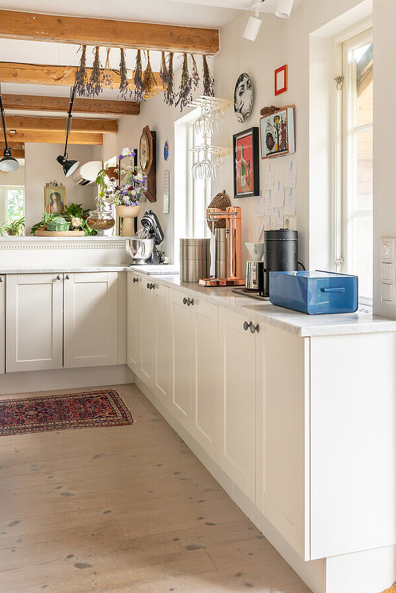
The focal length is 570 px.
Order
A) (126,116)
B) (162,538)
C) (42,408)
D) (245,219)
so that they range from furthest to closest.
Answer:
(126,116) > (42,408) > (245,219) > (162,538)

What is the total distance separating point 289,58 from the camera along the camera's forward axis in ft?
8.80

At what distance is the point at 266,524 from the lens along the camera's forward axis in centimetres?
228

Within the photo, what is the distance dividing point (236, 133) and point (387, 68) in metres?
1.44

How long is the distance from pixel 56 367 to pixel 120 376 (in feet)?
1.78

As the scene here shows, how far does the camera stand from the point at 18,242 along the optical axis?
4572mm

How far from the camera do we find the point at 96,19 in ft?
11.1

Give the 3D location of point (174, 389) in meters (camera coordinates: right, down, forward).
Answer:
(-0.13, 0.52, 3.23)

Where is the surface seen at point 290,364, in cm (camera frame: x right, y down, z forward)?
(30, 22, 185)

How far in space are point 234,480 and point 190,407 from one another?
61cm

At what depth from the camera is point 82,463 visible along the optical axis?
3012 mm

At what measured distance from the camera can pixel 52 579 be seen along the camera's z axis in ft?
6.63

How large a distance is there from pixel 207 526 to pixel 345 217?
56.4 inches

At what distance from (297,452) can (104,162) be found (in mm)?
7213

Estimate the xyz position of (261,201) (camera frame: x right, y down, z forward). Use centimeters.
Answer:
(34, -51, 304)

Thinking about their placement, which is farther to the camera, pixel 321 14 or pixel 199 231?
pixel 199 231

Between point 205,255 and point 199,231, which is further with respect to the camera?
point 199,231

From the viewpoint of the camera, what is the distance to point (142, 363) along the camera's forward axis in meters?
3.97

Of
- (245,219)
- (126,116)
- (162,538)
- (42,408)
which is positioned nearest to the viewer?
(162,538)

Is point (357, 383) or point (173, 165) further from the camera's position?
point (173, 165)

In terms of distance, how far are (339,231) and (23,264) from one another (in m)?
2.89

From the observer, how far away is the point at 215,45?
3606 mm

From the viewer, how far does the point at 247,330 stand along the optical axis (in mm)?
2163
